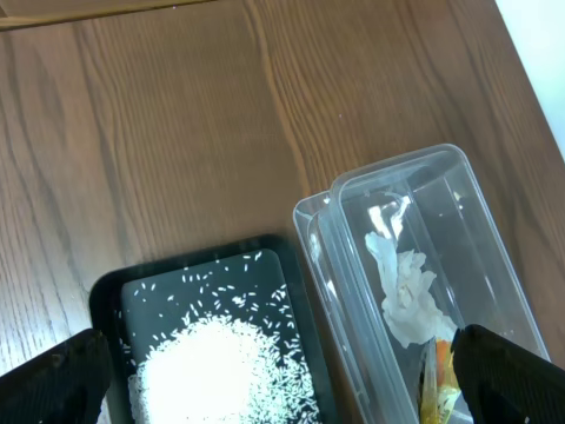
Q: How far away does the surface at column 154, row 19 sit from the point where this was shot?
A: approx. 0.428 m
Q: Between the surface at column 554, row 151 and the surface at column 134, row 352, which is nearer the lens?
A: the surface at column 134, row 352
Q: Which is at less depth: the surface at column 207, row 291 or the surface at column 498, row 99?
A: the surface at column 207, row 291
Q: From this vantage point, how far off is the surface at column 385, row 307?
A: approx. 0.385 m
Q: Find the depth of the surface at column 191, row 362.
A: approx. 0.360 m
Q: Could you work out the distance between the surface at column 134, row 352 and the surface at column 554, row 151?
A: approx. 0.562 m
